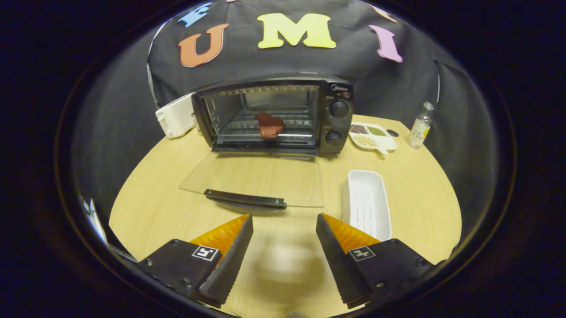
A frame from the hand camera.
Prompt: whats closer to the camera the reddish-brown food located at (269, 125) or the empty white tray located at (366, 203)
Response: The empty white tray.

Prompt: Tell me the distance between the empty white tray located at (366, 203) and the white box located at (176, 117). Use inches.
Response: Approx. 26.2 in.

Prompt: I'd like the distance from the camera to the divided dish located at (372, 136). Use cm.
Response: Approx. 38.0 cm.

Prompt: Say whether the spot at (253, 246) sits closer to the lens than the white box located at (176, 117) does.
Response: Yes.

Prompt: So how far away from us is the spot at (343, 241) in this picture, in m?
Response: Approx. 0.087 m.

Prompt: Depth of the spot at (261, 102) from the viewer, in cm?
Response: Approx. 47.1 cm.

